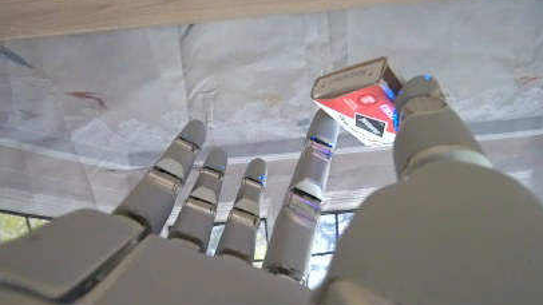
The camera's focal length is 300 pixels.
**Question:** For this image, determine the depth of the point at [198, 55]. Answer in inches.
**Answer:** I'd estimate 18.7 in.

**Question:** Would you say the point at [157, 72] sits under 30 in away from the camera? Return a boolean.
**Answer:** true

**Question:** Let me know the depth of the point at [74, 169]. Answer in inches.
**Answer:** 17.8 in or so.

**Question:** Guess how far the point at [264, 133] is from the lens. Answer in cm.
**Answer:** It's 49.1 cm away.

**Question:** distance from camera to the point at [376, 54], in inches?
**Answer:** I'd say 20.3 in.

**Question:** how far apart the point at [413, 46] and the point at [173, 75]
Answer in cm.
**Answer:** About 39.1 cm, straight-line.

